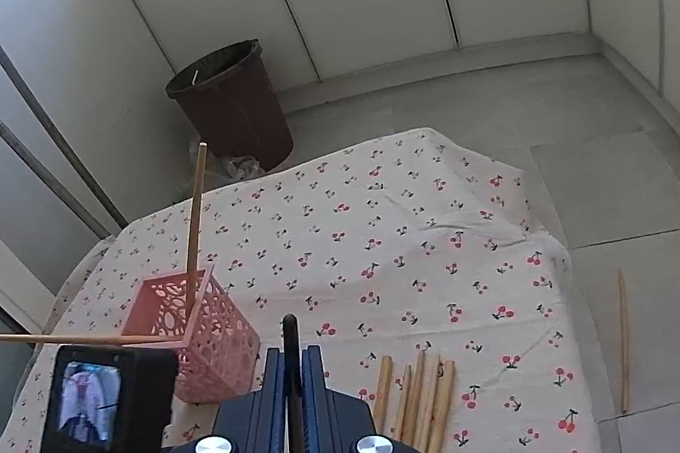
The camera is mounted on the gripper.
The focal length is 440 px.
### Can you tell how far the cloth near <398, 245> is from the camera, in centimetres?
The camera is 40.2 cm from the cloth near <398, 245>.

### Can you tell how far the dark bin near <223, 91> is from the camera, in centimetres?
The camera is 94.2 cm from the dark bin near <223, 91>.

### Can you tell how far the basket near <220, 345> is from the camera, in centimetres?
The camera is 33.9 cm from the basket near <220, 345>.

### How about the dark bin near <223, 91>, does it exceed 30 cm across? (Y/N)
N

### Tell me how far it is between the cloth near <398, 245> and the dark bin near <223, 91>. I need it in centimetres.
Approximately 69.8 cm.

